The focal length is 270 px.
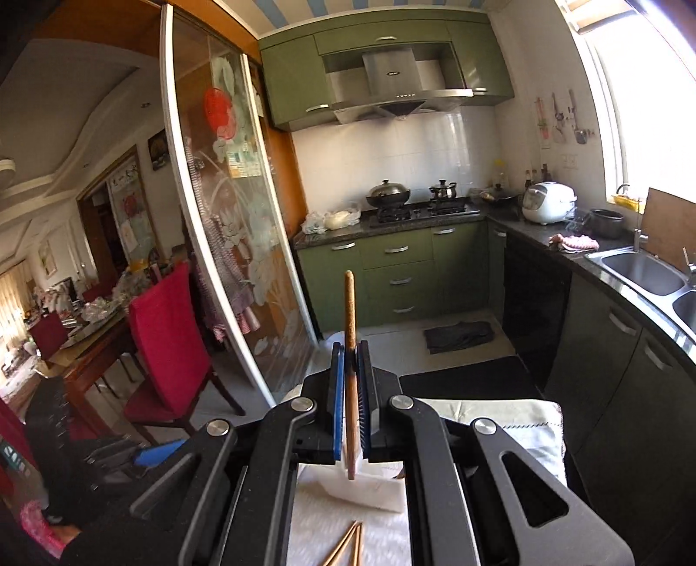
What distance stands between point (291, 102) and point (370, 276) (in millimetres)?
1321

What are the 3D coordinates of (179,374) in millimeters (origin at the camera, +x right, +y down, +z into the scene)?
(-744, 387, 985)

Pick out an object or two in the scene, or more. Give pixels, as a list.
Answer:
- sliding glass door (226,244)
- wooden chopstick (349,314)

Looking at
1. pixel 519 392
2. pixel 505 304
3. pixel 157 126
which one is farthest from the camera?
pixel 157 126

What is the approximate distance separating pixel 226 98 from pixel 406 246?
136.2cm

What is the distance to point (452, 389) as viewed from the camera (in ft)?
4.317

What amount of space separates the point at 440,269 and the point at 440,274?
3.3 centimetres

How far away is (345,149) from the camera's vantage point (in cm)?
193.2

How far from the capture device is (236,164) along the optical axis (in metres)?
1.113

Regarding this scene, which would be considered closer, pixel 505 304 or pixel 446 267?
pixel 505 304

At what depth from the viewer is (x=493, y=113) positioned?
64.66 inches

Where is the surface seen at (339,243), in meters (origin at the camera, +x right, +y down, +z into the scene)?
(-0.040, -0.282, 1.694)

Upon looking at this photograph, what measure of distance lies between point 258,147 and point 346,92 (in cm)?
94.4

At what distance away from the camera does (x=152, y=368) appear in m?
0.804

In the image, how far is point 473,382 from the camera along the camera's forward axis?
51.24 inches

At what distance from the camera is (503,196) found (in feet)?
4.971

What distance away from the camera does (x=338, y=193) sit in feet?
6.807

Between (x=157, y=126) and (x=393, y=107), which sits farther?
(x=157, y=126)
